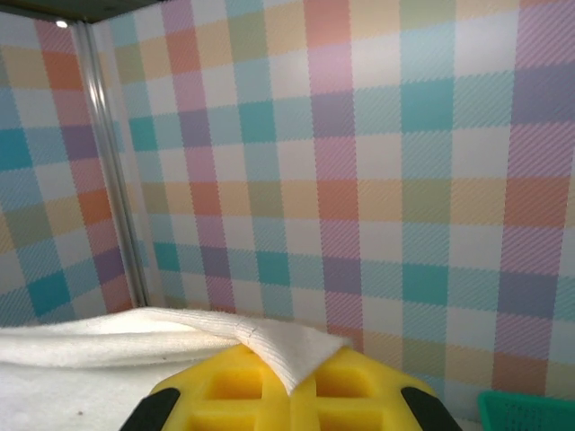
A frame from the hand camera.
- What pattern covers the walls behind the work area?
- The walls are covered in a multicoloured plaid check pattern.
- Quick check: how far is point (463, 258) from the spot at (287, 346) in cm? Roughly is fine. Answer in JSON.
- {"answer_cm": 69}
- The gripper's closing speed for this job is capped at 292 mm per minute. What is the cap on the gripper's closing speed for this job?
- The closing speed is capped at 292 mm per minute.
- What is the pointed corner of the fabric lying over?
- The yellow gripper
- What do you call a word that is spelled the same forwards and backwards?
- A word that reads the same in both directions is called a palindrome.
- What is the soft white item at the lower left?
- It is a piece of white fabric, possibly a garment.
